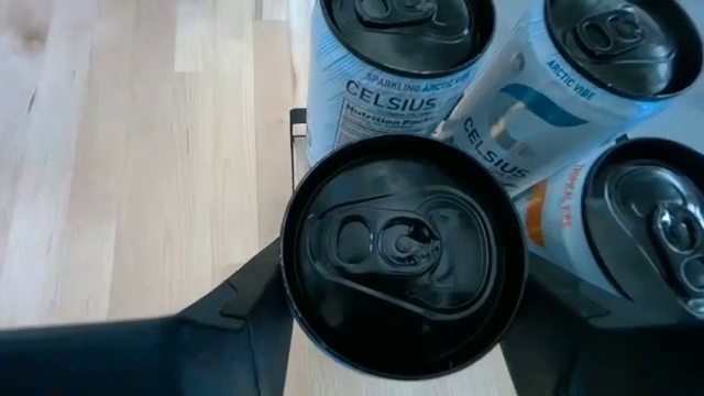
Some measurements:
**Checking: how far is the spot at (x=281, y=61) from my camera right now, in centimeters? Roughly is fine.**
Approximately 45 cm.

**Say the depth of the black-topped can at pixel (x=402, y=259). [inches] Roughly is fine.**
The camera is 3 in from the black-topped can at pixel (x=402, y=259).

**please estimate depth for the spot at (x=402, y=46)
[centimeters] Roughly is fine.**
Roughly 10 cm from the viewpoint.

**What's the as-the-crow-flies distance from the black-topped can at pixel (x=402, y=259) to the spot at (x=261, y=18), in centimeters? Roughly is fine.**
Estimated: 48 cm.

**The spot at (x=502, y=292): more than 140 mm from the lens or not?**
Nope.

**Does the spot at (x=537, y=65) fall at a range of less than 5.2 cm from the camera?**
Nope.

